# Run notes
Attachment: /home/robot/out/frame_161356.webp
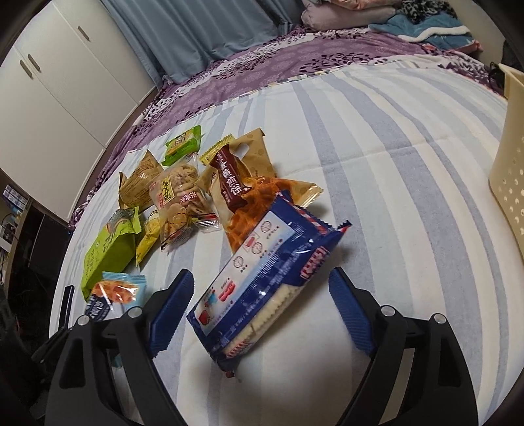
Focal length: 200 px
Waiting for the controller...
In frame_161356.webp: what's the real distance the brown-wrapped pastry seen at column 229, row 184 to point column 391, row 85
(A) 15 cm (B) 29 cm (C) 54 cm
(B) 29 cm

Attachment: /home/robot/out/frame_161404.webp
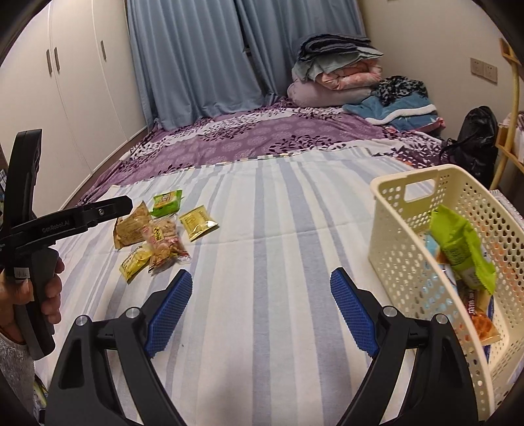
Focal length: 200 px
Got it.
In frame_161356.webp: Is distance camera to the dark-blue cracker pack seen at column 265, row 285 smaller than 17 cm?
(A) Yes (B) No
(A) Yes

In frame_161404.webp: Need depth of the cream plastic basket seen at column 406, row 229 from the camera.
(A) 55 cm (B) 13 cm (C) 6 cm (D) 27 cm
(B) 13 cm

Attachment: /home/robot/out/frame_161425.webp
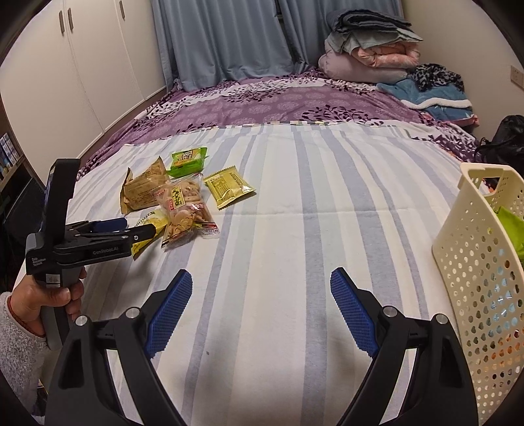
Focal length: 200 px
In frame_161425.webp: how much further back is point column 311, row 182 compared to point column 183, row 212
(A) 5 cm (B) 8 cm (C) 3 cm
(A) 5 cm

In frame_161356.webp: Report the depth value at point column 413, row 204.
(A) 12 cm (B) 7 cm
(A) 12 cm

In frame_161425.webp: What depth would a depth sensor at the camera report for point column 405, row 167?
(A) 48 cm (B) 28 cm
(B) 28 cm

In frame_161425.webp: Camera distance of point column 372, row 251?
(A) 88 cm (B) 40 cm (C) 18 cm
(C) 18 cm

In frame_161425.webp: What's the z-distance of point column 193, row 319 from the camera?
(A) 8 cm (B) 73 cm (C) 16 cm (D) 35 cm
(C) 16 cm

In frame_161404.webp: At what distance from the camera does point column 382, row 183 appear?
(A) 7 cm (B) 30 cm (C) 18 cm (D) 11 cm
(C) 18 cm

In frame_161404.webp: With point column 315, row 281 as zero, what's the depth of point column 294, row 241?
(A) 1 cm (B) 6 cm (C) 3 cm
(B) 6 cm

